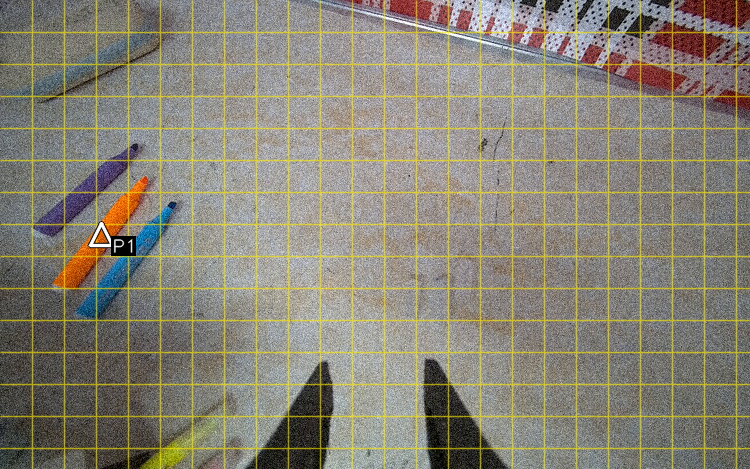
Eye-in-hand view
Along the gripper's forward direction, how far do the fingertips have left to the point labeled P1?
165 millimetres
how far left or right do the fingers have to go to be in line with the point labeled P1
Left: 276 millimetres
